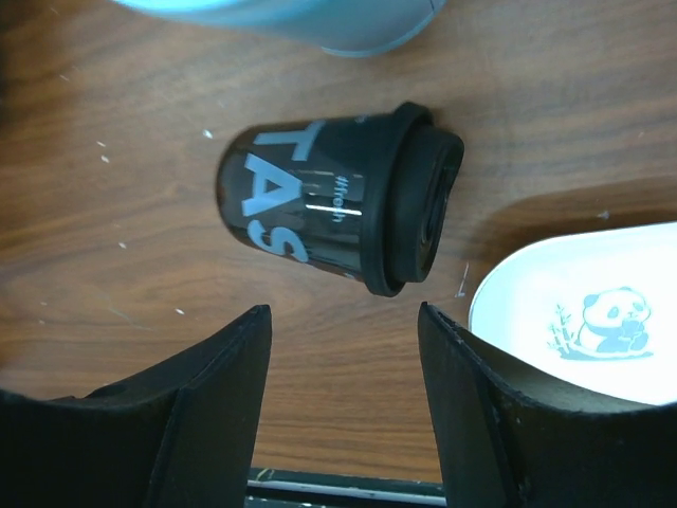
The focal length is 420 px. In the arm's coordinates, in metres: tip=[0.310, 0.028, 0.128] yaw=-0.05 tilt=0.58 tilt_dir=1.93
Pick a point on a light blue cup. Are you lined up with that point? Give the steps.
Light blue cup: pixel (315, 18)
Going straight down, the gripper lands at: (361, 279)
Gap right in the picture ≈ -0.006 m
Gap up in the picture ≈ 0.092 m
Picture right, in the arm's axes = (cos(yaw), sin(yaw)) = (cos(-0.05), sin(-0.05)) = (0.999, -0.050)
Picture up, in the arm's axes = (-sin(yaw), cos(yaw)) = (0.050, 0.999)
Move = gap right · picture right + gap up · picture up = -0.006 · (0.999, -0.050) + 0.092 · (0.050, 0.999) = (-0.001, 0.092) m
New position = tip + move = (0.310, 0.028) + (-0.001, 0.092) = (0.309, 0.120) m
Length of the move = √((-0.001)² + 0.092²) = 0.092 m
Lined up (within 0.02 m)? 0.092 ≥ 0.02, so no
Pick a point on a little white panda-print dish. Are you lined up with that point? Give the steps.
Little white panda-print dish: pixel (582, 306)
Going straight down, the gripper lands at: (361, 279)
Gap right in the picture ≈ 0.113 m
Gap up in the picture ≈ -0.038 m
Picture right, in the arm's axes = (cos(yaw), sin(yaw)) = (cos(-0.05), sin(-0.05)) = (0.999, -0.050)
Picture up, in the arm's axes = (-sin(yaw), cos(yaw)) = (0.050, 0.999)
Move = gap right · picture right + gap up · picture up = 0.113 · (0.999, -0.050) + (-0.038) · (0.050, 0.999) = (0.111, -0.044) m
New position = tip + move = (0.310, 0.028) + (0.111, -0.044) = (0.421, -0.016) m
Length of the move = √(0.111² + (-0.044)²) = 0.119 m
Lined up (within 0.02 m)? 0.119 ≥ 0.02, so no
